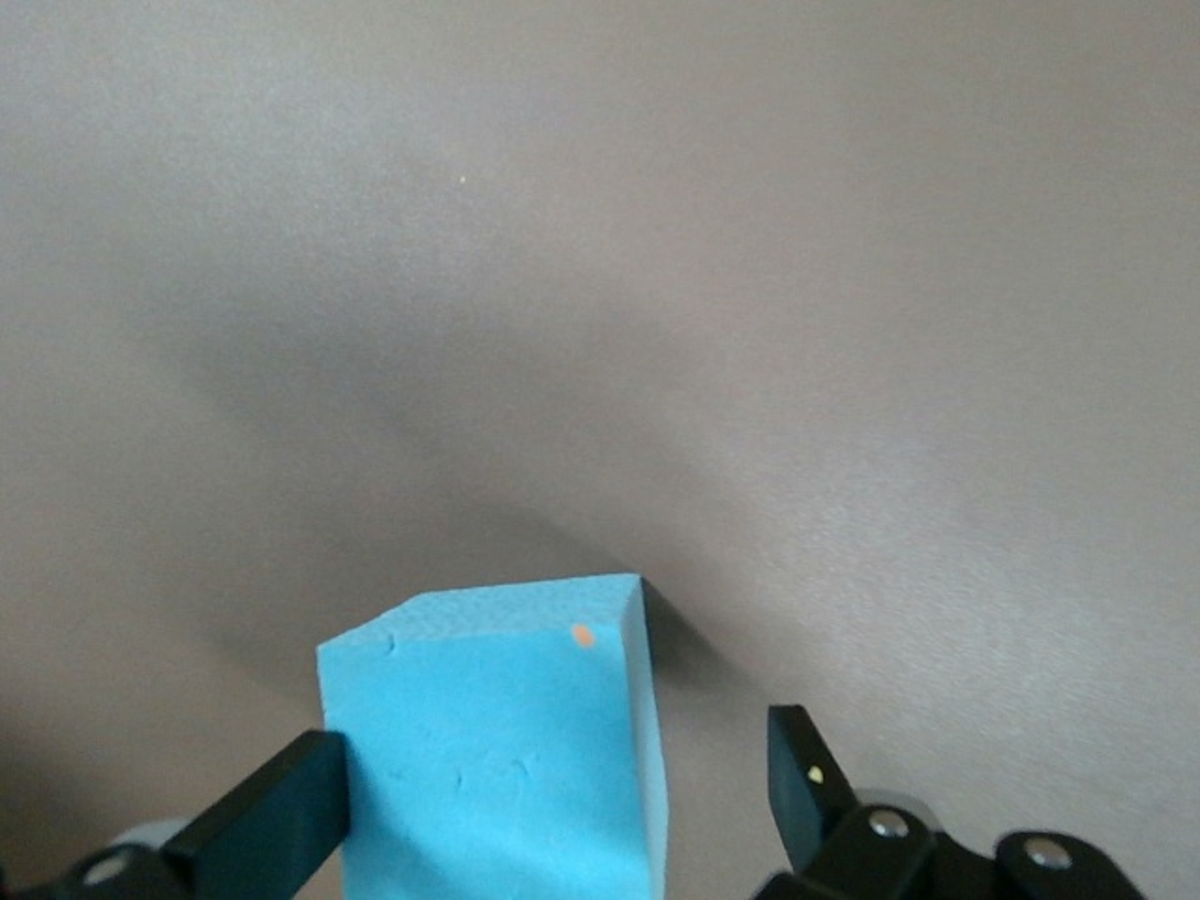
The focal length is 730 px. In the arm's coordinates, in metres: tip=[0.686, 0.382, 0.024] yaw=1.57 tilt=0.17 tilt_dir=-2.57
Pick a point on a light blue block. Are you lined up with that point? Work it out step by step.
Light blue block: pixel (492, 739)
Going straight down, the gripper lands at: (556, 717)
Offset right in the picture ~ -0.007 m
Offset up in the picture ~ 0.006 m, after correcting for the viewing angle (in raw pixels, the point is below the landing spot)
Picture right, in the arm's axes = (cos(yaw), sin(yaw)) = (cos(1.57), sin(1.57)) = (0.001, 1.000)
Picture up, in the arm's axes = (-sin(yaw), cos(yaw)) = (-1.000, 0.001)
Move = offset right * picture right + offset up * picture up = -0.007 * (0.001, 1.000) + 0.006 * (-1.000, 0.001) = (-0.006, -0.007) m
New position = tip + move = (0.686, 0.382) + (-0.006, -0.007) = (0.680, 0.375) m
Distance to move = sqrt((-0.006)**2 + (-0.007)**2) = 0.009 m
Lined up (within 0.02 m)? 0.009 < 0.02, so yes
